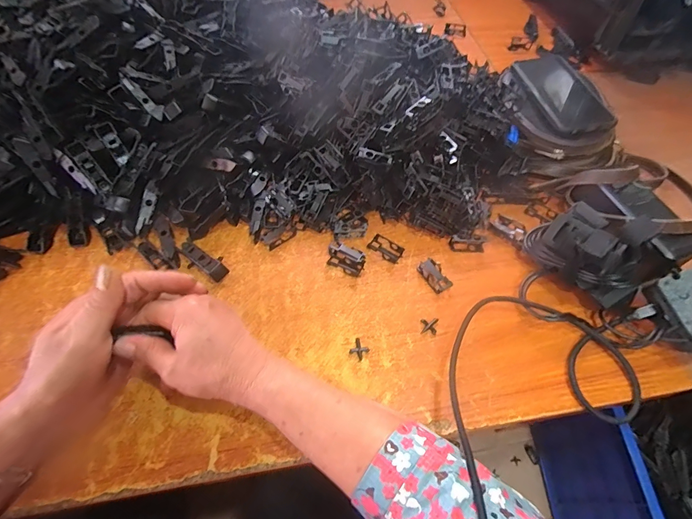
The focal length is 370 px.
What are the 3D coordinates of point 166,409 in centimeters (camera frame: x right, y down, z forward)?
(-15.9, 13.3, 32.9)

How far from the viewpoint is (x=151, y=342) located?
11.90 inches

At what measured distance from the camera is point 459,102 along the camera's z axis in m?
0.471

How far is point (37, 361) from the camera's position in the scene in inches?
10.51

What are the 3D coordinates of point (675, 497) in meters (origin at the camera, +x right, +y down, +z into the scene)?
(0.544, 0.392, 0.616)

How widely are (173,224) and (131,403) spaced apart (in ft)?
0.630

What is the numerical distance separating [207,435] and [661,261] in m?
0.479

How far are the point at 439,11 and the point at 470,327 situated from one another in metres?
0.664

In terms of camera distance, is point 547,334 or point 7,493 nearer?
point 7,493

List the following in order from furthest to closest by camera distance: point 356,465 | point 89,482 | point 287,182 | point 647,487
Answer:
point 647,487, point 287,182, point 89,482, point 356,465

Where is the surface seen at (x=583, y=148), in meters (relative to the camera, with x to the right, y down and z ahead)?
(0.297, -0.139, 0.466)

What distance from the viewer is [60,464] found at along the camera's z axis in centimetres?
30.2

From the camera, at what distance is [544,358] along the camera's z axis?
0.363 meters

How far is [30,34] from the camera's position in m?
0.449

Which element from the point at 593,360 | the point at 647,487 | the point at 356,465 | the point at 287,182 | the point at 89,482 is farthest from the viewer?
the point at 647,487

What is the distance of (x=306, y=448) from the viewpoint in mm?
274

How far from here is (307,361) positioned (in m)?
0.356

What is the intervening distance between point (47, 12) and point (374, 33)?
424 mm

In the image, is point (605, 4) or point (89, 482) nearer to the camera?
point (89, 482)

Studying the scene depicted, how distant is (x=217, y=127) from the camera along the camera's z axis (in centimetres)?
44.0

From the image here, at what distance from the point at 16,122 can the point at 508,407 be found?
581 mm

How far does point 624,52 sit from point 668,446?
0.669 m

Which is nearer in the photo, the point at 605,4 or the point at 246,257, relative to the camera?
the point at 246,257
